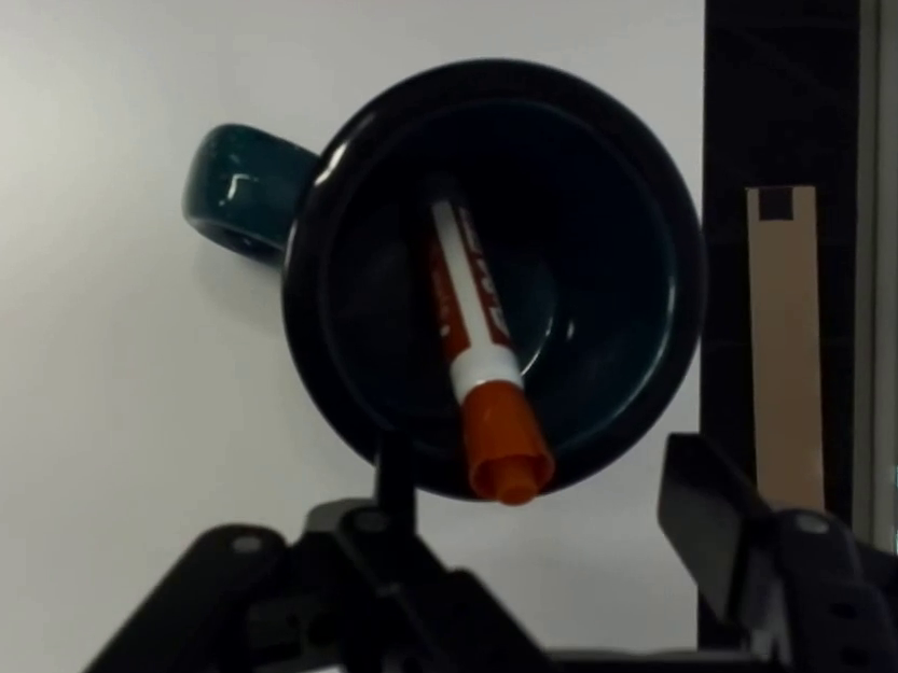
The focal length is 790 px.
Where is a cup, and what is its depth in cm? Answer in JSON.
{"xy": [563, 170], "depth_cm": 21.8}
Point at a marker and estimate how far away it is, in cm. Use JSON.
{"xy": [510, 459], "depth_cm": 17.8}
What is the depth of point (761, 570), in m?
0.124
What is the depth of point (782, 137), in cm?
102.5
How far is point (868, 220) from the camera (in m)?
1.049
